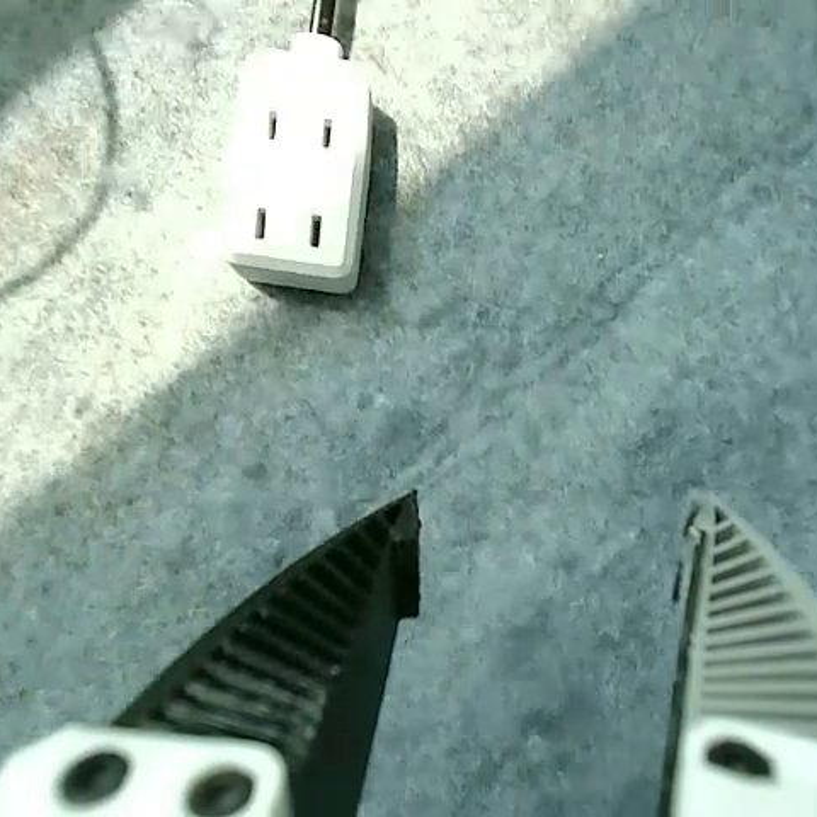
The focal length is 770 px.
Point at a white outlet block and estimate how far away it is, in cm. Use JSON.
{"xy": [302, 169], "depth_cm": 17.0}
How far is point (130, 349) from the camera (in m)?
0.19
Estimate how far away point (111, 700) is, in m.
0.18
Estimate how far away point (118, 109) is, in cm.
19.1
